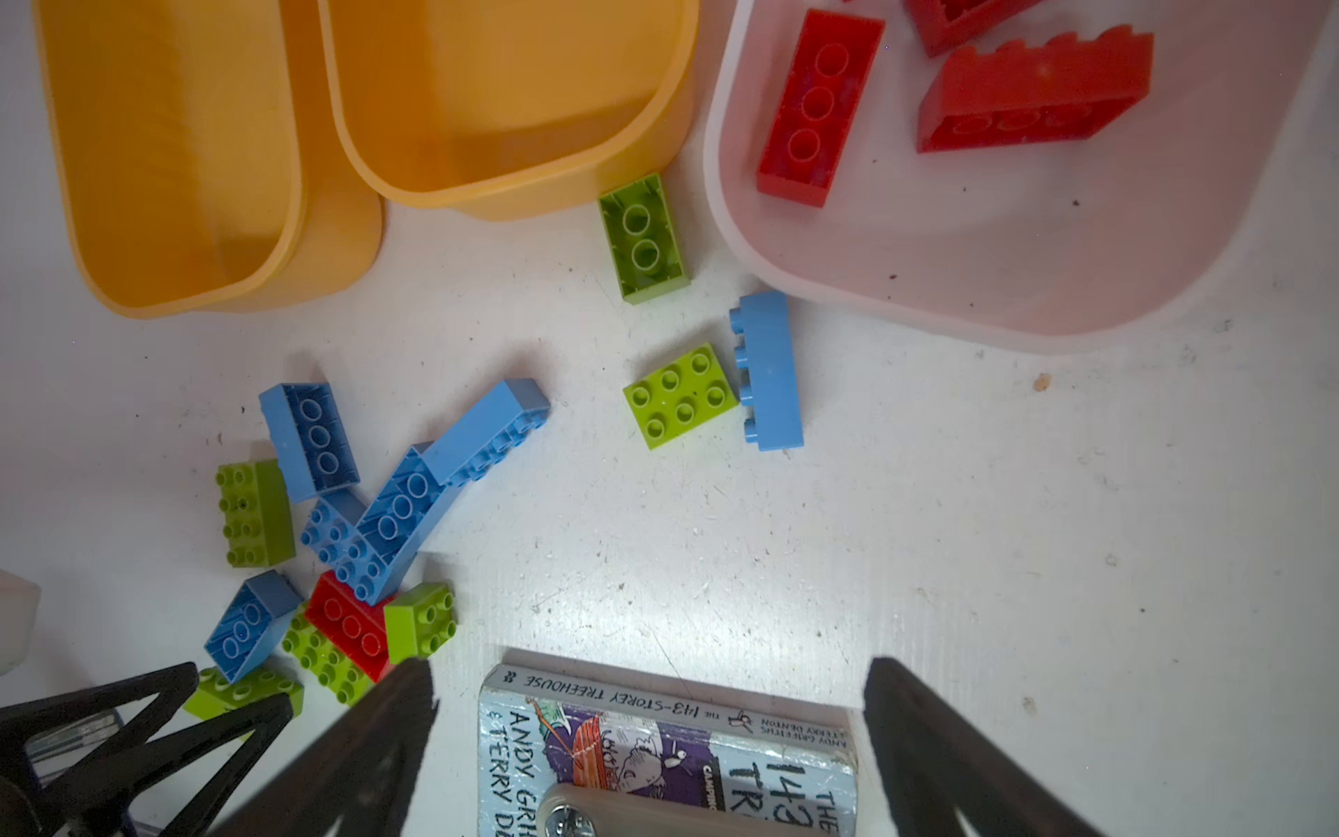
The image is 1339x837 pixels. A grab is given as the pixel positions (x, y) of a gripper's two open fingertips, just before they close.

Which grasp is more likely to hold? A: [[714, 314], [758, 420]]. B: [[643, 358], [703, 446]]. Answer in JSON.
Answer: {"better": "B", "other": "blocked"}

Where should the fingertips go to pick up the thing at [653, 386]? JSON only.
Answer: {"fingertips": [[660, 346], [707, 446]]}

